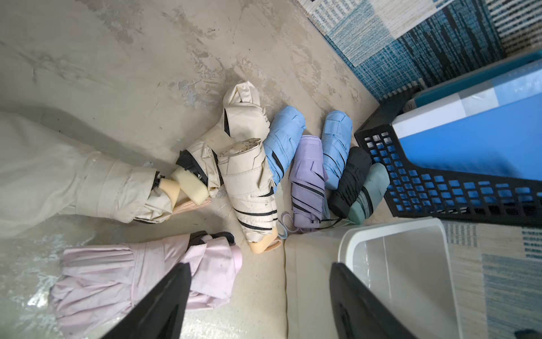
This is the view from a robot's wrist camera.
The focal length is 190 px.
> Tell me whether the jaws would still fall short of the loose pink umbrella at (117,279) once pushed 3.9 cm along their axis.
yep
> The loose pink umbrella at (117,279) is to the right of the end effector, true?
nope
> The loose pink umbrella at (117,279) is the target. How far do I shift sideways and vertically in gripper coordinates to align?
left: 14.0 cm; down: 8.7 cm
